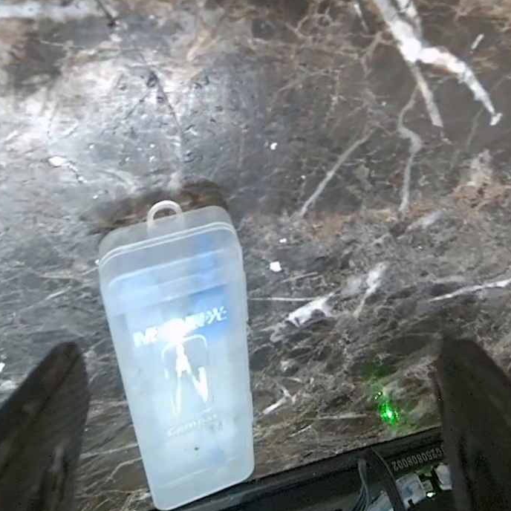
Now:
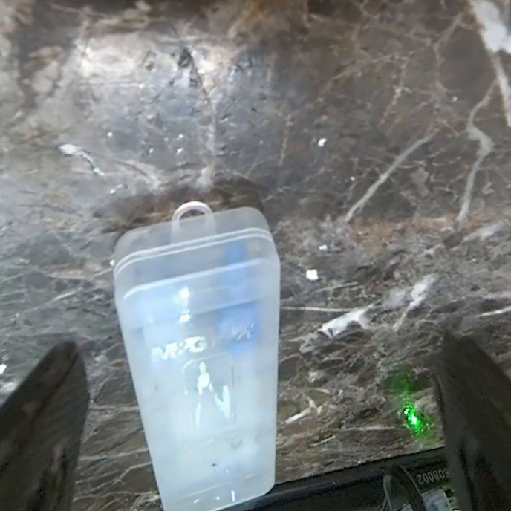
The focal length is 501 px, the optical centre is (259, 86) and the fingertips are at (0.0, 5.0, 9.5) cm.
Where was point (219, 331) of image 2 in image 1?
[192, 314]
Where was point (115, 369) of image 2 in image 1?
[103, 364]
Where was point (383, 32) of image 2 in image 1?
[317, 50]
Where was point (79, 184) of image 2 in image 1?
[66, 192]
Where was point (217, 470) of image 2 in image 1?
[200, 454]
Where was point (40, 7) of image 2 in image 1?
[31, 43]
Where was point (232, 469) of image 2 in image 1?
[213, 452]
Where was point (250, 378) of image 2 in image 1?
[224, 360]
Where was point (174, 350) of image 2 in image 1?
[153, 335]
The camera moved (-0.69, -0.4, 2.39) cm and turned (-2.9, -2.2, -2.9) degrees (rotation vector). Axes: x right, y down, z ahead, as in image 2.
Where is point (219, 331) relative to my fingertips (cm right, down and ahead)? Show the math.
Match in image 1: (192, 314)
Lens distortion: small
Corrected for the turn = (192, 314) rotated by (2.9, 2.2, 2.9) degrees = (202, 280)
Disparity in y = 280 − 331 = -51 px
Pixels from centre = 280 − 86 = 194 px
Depth = (focal length × move down − pixels from centre × move ahead) / disparity = (501 × (-0.4) − 194 × 2.39) / (-51) = (-200.4 − 463.66) / (-51) = -664.06 / (-51) = 13.0 cm
Right of the camera ≈ -1.1 cm
Down from the camera ≈ 6.0 cm
Offset = (right, down, depth) − fingertips = (-1.1, 6.0, 13.0) − (0.0, 5.0, 9.5) = (-1.1, 1.0, 3.5) cm
Between the fingers? no
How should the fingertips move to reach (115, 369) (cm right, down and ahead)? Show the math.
Match in image 1: (103, 364)
Lens distortion: small
Corrected for the turn = (103, 364) rotated by (2.9, 2.2, 2.9) degrees = (115, 321)
Disparity in y = 321 − 369 = -48 px
Pixels from centre = 321 − 86 = 235 px
Depth = (focal length × move down − pixels from centre × move ahead) / disparity = (501 × (-0.4) − 235 × 2.39) / (-48) = (-200.4 − 561.65) / (-48) = -762.05 / (-48) = 15.9 cm
Right of the camera ≈ -4.6 cm
Down from the camera ≈ 8.4 cm
Offset = (right, down, depth) − fingertips = (-4.6, 8.4, 15.9) − (0.0, 5.0, 9.5) = (-4.6, 3.4, 6.4) cm
Between the fingers? no
